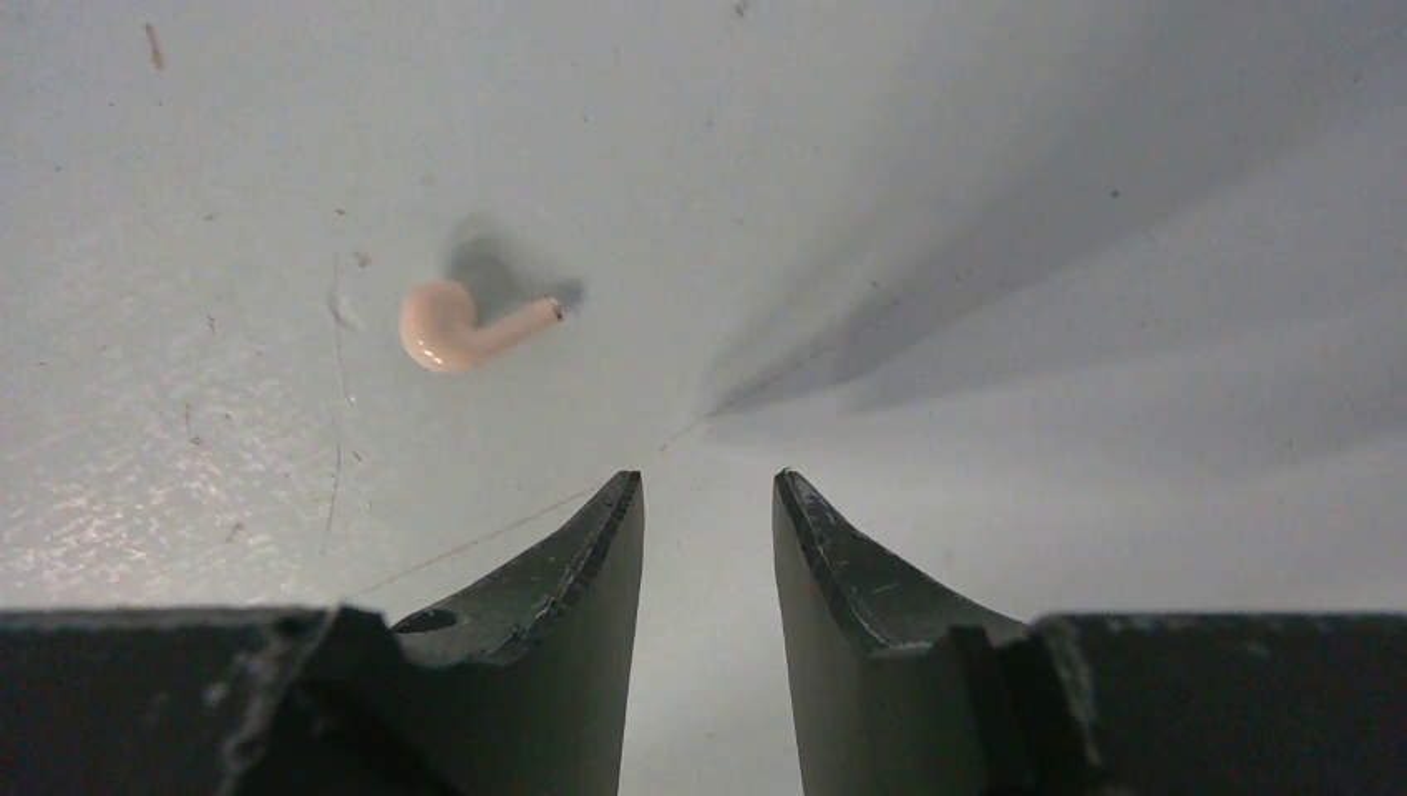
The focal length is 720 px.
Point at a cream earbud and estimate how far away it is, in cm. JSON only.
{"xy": [452, 347], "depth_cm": 15.3}
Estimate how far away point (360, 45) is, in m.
0.13
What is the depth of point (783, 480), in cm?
13.3
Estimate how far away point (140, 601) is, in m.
0.19
